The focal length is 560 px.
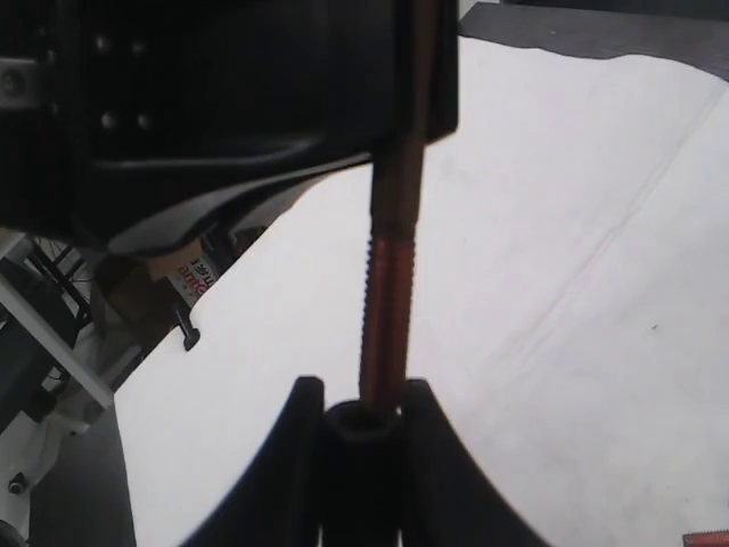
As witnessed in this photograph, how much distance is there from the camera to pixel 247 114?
92 millimetres

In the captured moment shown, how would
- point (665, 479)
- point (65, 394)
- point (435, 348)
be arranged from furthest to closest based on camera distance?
1. point (65, 394)
2. point (435, 348)
3. point (665, 479)

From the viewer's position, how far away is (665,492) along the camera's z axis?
0.274 metres

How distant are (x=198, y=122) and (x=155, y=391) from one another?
49.2 centimetres

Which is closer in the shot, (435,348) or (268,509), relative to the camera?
(268,509)

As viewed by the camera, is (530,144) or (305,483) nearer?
(305,483)

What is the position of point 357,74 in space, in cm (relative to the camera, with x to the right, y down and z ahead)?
(-0.2, -2.6, 8.3)

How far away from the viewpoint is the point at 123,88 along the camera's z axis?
0.097 metres

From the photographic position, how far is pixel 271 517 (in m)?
0.077

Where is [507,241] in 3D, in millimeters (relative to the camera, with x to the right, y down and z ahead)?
(103, -5, 432)

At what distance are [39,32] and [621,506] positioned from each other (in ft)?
1.000

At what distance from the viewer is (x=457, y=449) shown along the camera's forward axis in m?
0.094

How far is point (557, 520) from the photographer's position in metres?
0.292

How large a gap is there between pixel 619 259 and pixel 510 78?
10.16 inches

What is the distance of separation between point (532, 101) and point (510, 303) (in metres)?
0.221

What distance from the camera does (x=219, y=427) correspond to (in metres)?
0.461

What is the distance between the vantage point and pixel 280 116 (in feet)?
0.295

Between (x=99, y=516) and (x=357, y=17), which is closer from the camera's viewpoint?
(x=357, y=17)

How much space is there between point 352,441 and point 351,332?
35.6cm

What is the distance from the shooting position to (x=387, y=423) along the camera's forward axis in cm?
10.0

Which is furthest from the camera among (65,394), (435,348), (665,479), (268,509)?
(65,394)

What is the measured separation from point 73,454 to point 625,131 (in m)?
0.560

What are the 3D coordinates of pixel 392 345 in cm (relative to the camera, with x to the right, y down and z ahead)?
(0.3, 1.7, 9.7)
